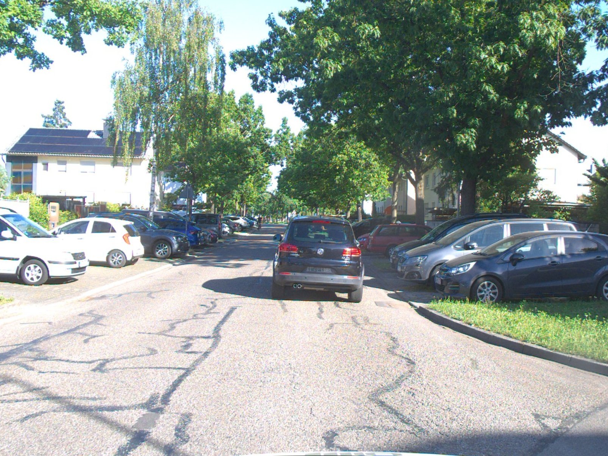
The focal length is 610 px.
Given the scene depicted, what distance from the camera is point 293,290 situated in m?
11.9

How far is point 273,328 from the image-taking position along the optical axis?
902cm

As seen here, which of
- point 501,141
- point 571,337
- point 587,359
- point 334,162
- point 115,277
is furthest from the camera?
point 334,162

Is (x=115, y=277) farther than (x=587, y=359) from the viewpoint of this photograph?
Yes

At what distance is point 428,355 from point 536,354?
1.64m

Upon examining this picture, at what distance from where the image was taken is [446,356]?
7.29 m

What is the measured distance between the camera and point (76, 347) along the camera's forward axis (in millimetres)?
7663

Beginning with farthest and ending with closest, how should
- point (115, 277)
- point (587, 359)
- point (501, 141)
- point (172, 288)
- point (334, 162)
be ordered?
point (334, 162), point (501, 141), point (115, 277), point (172, 288), point (587, 359)

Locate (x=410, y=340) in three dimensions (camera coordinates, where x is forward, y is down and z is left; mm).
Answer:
(8297, 1453, -1452)

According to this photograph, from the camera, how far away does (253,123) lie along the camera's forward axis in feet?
191

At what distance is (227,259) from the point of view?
2502 centimetres

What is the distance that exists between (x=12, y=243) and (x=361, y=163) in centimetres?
3984

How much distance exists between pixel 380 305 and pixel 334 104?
1642 cm

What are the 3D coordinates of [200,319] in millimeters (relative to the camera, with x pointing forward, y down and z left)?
(9831, 1382, 1638)

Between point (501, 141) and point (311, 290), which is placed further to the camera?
point (501, 141)

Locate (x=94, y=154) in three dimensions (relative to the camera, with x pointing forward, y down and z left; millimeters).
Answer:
(56430, -6372, 19075)

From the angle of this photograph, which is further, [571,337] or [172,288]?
[172,288]

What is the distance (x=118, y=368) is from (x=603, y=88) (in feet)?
45.7

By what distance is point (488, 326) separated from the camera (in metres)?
9.27

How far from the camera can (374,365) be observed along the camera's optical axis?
22.3 feet

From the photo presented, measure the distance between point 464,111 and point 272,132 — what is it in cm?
4034

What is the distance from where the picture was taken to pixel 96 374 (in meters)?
6.29

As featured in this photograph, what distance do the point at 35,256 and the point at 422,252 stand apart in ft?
29.8
